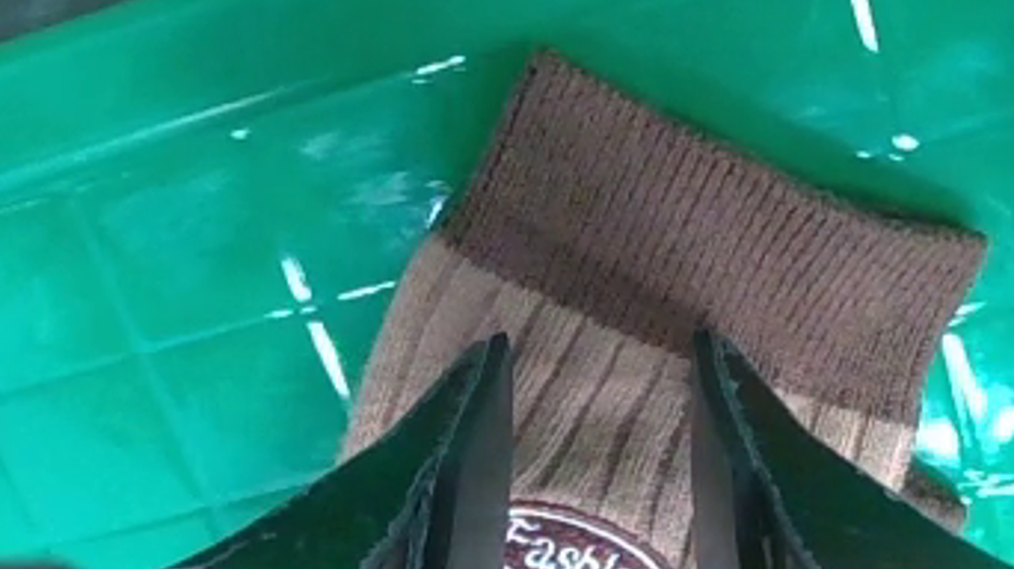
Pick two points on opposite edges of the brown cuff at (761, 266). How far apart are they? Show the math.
Real size ≈ 6.3 cm
Endpoints: (489, 151), (934, 340)
Size in the image = sqrt((934 - 489)^2 + (340 - 151)^2) = 483 px
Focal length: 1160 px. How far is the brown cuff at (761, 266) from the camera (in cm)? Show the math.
Depth = focal length * real size / size in the image = 1160 * 6.3 / 483 = 15.1 cm
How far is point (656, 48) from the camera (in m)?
0.148
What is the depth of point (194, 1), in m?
0.089
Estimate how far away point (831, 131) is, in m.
0.150
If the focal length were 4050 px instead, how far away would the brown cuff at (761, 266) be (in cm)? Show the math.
Depth = focal length * real size / size in the image = 4050 * 6.3 / 483 = 52.8 cm
